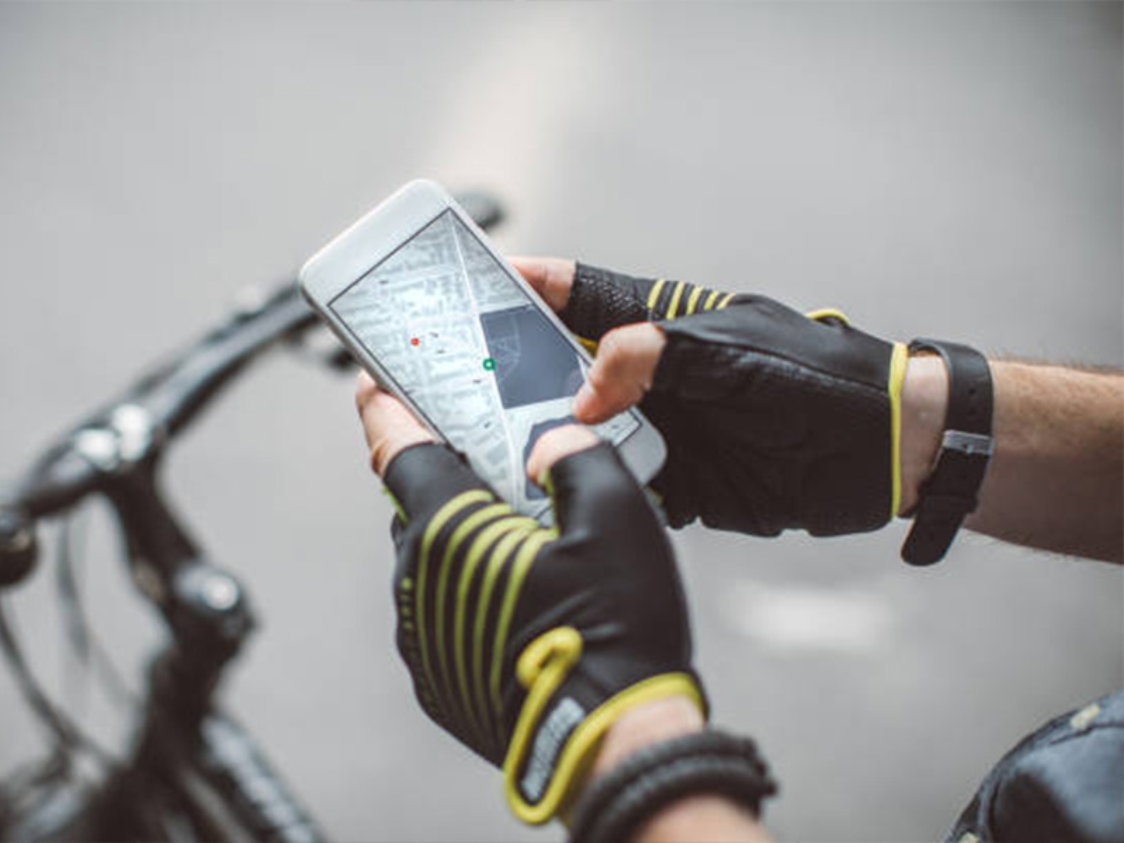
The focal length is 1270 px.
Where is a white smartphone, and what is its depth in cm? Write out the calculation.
Position in the image: (460, 337)
Endpoints: (347, 231), (645, 481)
Apparent span = √((645 − 347)² + (481 − 231)²) = 389 px
Physical span ≈ 14.7 cm
Distance = focal length × physical span / apparent span = 1270 × 14.7 / 389 = 48.0 cm
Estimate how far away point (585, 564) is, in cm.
38.4
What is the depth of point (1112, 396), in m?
0.498
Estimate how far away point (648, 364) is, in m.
0.449
